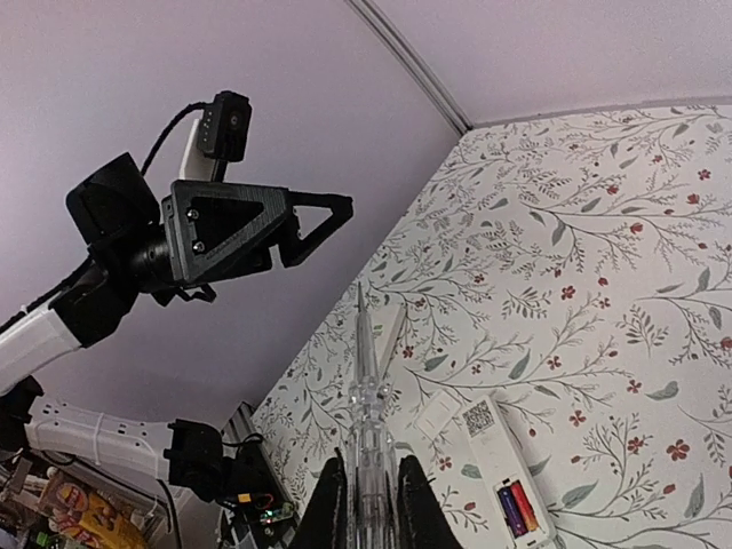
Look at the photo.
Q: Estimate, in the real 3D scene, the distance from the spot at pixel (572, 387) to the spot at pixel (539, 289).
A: Somewhere around 125 mm.
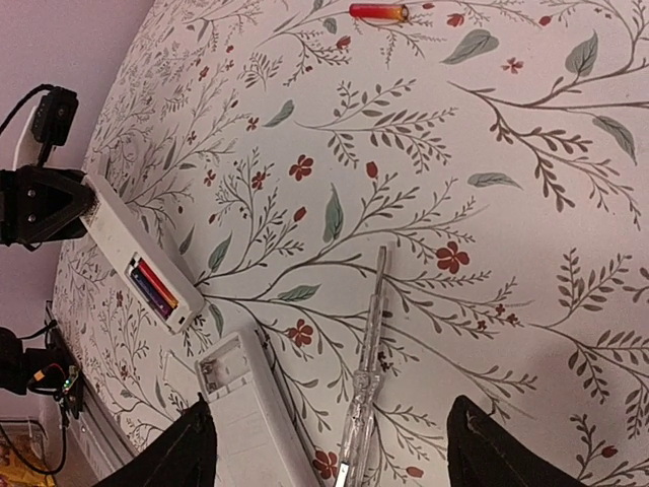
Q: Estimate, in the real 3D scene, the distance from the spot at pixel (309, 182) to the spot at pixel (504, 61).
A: Somewhere around 127 mm.
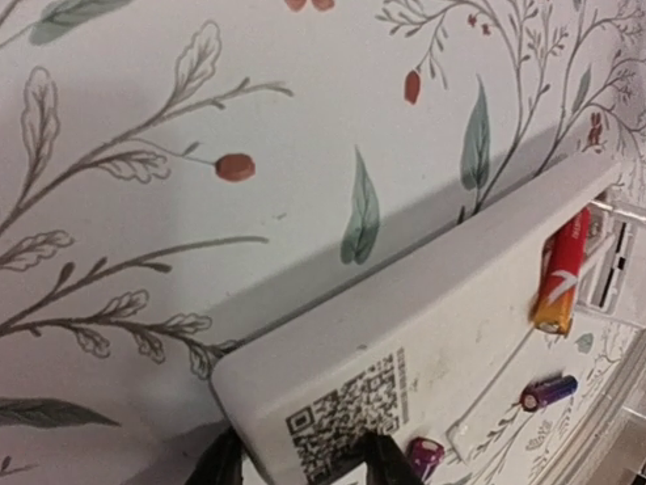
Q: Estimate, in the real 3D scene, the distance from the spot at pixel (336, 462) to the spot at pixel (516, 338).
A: Somewhere around 63 mm.
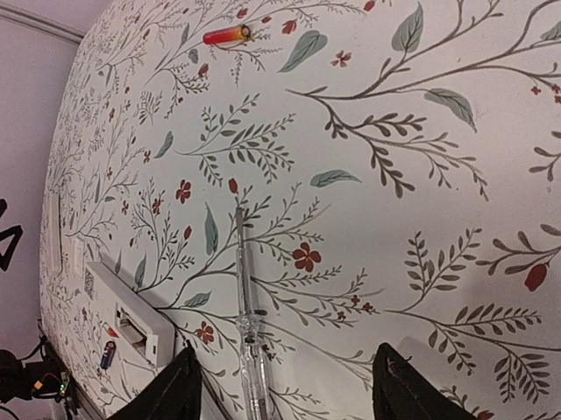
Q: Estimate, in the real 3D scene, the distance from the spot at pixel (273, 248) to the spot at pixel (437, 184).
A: Somewhere around 85 mm.
